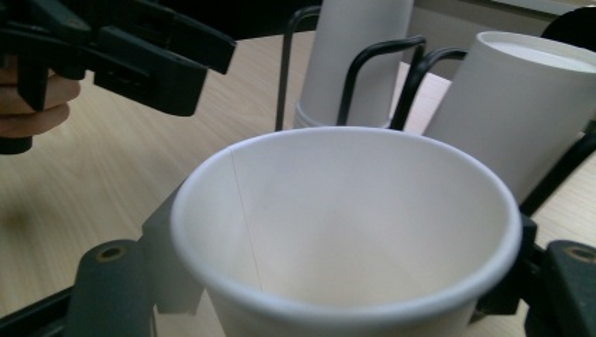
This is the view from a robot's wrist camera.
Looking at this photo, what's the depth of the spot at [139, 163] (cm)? Estimated at 25.9 cm.
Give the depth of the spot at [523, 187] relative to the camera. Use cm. About 13.9 cm from the camera.
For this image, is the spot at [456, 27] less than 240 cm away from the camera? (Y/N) Y.
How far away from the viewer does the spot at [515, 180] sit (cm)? Roughly 13.7 cm from the viewpoint.
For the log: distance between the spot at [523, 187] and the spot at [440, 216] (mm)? The distance is about 91 mm.
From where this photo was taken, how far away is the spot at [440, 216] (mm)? The spot at [440, 216] sits about 77 mm away.
